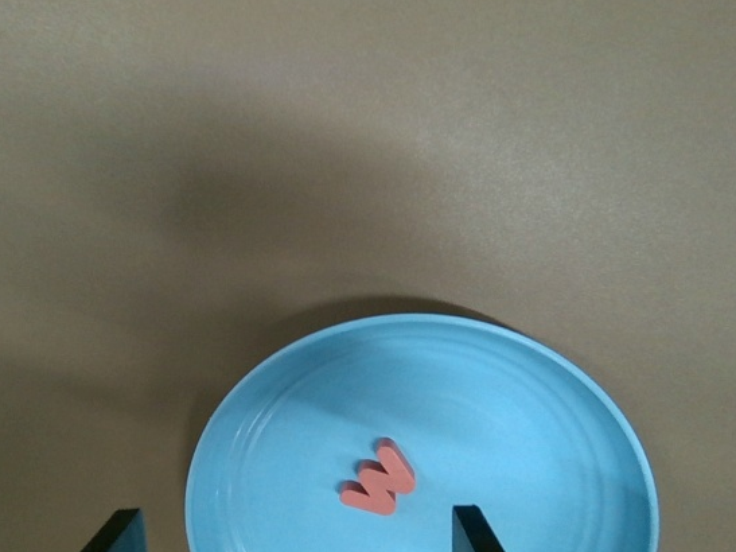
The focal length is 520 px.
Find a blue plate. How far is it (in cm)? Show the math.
Position in the image: (491, 403)
Opposite edges: (187, 479), (653, 479)
Span in pixels = 653 - 187 = 466 px
True span ~ 18.6 cm
Depth = focal length * true span / span in pixels = 520 * 18.6 / 466 = 20.8 cm
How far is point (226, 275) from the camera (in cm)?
22.1
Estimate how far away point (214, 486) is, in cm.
23.1
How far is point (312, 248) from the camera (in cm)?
21.5
